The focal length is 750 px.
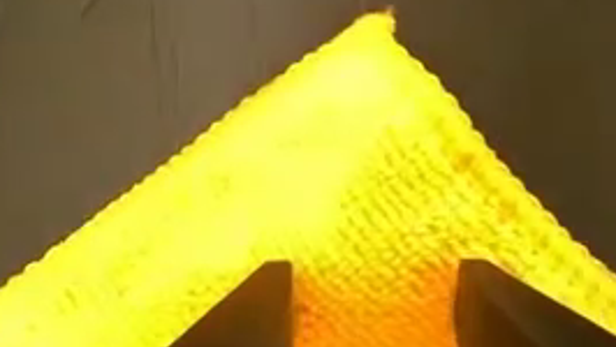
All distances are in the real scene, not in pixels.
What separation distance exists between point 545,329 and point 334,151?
0.131 ft

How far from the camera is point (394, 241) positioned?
0.107 meters

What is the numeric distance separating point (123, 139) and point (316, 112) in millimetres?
29

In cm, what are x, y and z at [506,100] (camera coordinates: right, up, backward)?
(3.0, 1.1, -11.2)

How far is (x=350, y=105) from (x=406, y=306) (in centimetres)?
3.0

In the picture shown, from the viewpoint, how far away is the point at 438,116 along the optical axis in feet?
0.356

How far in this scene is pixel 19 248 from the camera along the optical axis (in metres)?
0.111

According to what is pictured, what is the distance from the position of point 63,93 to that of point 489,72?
6.5 centimetres

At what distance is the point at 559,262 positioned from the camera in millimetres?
106

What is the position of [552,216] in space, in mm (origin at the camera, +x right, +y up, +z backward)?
(36, -6, -110)

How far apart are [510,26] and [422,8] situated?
0.014 meters

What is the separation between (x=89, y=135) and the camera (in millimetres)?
113

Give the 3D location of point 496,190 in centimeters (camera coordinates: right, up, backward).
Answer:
(2.7, -0.2, -10.8)

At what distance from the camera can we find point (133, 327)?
4.23 inches

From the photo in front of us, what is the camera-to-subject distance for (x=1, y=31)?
0.377 ft

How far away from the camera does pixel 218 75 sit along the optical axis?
0.113m

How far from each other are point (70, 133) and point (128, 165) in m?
0.010

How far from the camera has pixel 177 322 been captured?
107 mm
